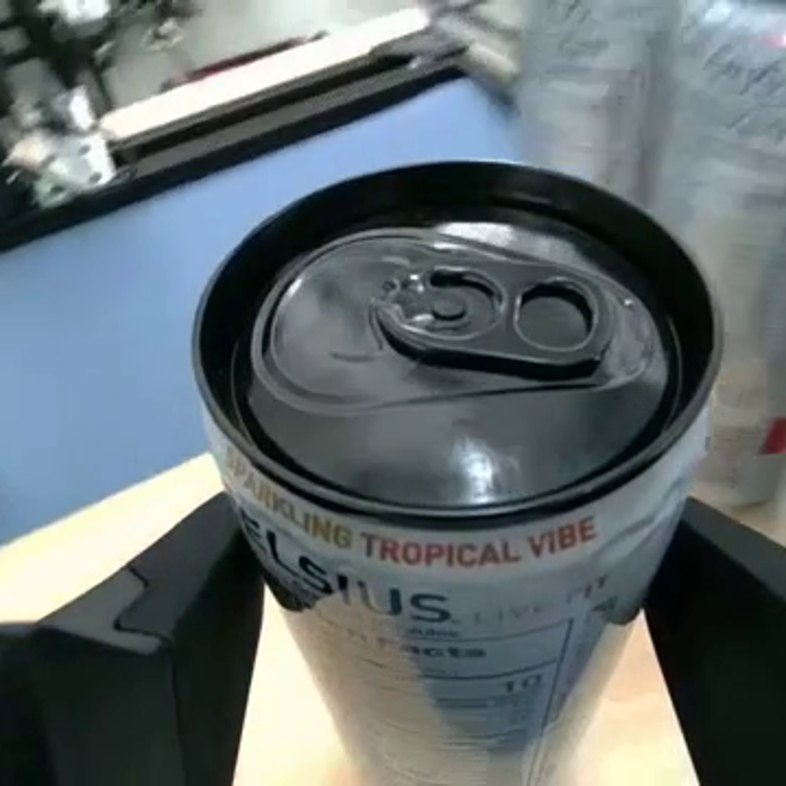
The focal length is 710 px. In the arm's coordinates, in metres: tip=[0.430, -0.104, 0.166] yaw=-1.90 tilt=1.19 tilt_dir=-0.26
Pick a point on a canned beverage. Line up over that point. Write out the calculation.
Canned beverage: pixel (461, 472)
Going straight down, the gripper lands at: (455, 517)
Gap right in the picture ≈ 0.004 m
Gap up in the picture ≈ -0.026 m (measured parallel to the ground, though from here the point appears above the landing spot)
Picture right, in the arm's axes = (cos(yaw), sin(yaw)) = (cos(-1.90), sin(-1.90)) = (-0.323, -0.946)
Picture up, in the arm's axes = (-sin(yaw), cos(yaw)) = (0.946, -0.323)
Move = gap right · picture right + gap up · picture up = 0.004 · (-0.323, -0.946) + (-0.026) · (0.946, -0.323) = (-0.026, 0.005) m
Target = tip + move = (0.430, -0.104) + (-0.026, 0.005) = (0.404, -0.099) m
Distance to move = √((-0.026)² + 0.005²) = 0.026 m
Lined up before moving (within 0.02 m)? 0.026 ≥ 0.02, so no
